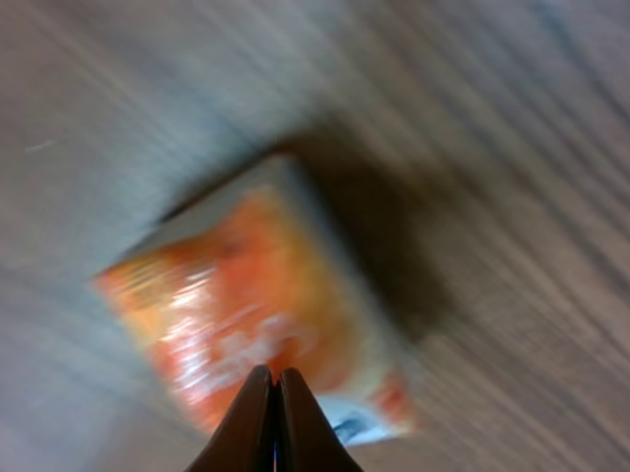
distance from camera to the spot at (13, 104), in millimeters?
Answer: 108 millimeters
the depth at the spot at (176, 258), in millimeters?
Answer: 90 millimeters
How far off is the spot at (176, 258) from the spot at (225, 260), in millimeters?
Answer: 11 millimeters
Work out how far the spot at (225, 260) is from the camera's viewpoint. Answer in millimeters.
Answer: 89 millimeters
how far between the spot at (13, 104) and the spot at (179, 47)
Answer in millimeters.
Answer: 53 millimeters
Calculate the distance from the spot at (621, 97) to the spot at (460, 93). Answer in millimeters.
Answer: 30 millimeters
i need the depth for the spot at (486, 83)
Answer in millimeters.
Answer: 91 millimeters
